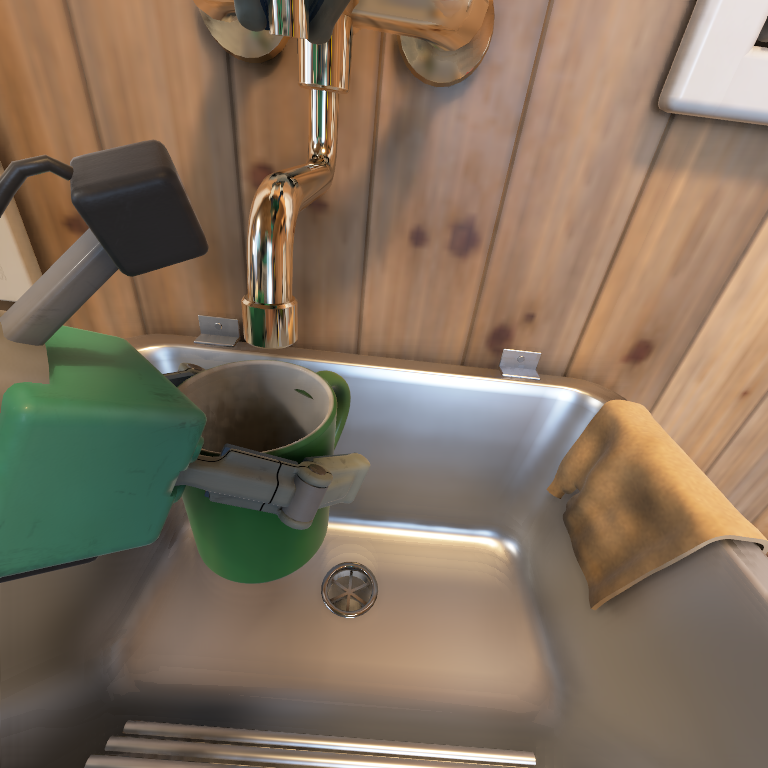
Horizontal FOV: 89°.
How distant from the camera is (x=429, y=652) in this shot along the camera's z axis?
0.38 meters

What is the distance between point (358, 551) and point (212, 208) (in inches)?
15.85

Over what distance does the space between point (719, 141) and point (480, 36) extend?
0.22 meters

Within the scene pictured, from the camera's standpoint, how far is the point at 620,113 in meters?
0.32

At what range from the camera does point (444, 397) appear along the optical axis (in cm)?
43.3

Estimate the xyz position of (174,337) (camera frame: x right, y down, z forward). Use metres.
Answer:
(-0.231, -0.051, 0.428)

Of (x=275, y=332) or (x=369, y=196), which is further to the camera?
(x=369, y=196)

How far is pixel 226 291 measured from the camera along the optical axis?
41.2cm

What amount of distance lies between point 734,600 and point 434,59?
0.43m

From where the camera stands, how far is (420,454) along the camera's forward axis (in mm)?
460

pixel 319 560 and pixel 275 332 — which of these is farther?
pixel 319 560

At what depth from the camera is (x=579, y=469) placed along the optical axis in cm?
41.7

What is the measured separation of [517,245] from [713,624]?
0.33 m

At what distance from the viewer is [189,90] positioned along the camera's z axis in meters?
0.32

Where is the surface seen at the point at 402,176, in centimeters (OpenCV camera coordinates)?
(1.7, -18.7, 34.9)

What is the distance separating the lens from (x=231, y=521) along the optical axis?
17.5 cm

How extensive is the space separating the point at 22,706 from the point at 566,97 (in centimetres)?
60.4

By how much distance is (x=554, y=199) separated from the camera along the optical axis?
35.5 cm

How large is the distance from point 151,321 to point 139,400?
0.38m

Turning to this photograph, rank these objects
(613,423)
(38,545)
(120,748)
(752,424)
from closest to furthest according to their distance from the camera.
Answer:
1. (38,545)
2. (120,748)
3. (613,423)
4. (752,424)

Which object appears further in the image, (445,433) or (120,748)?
(445,433)

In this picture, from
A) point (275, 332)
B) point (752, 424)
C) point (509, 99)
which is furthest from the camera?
point (752, 424)

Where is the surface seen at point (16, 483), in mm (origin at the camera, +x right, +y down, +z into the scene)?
(-89, 24, 94)
